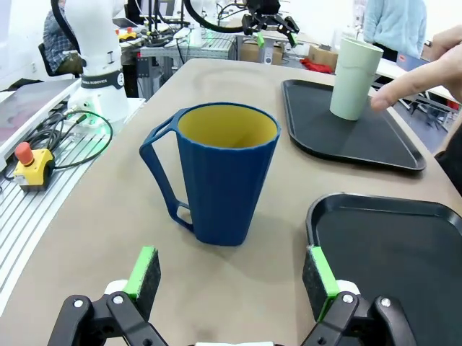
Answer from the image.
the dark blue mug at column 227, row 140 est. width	101 mm
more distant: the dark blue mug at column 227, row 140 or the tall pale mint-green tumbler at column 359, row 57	the tall pale mint-green tumbler
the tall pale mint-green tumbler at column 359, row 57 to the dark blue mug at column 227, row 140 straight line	343 mm
